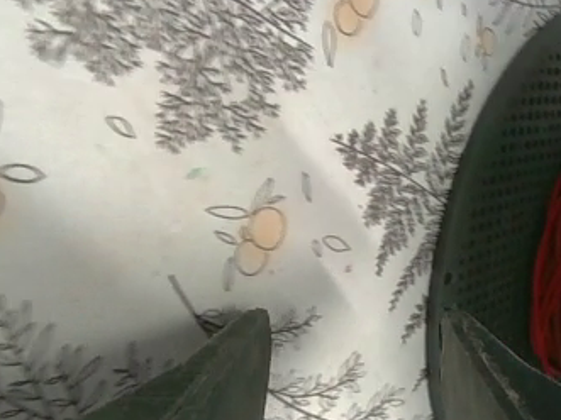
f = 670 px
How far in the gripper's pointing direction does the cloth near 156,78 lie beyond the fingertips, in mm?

23

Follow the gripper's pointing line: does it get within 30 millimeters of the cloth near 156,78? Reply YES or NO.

NO

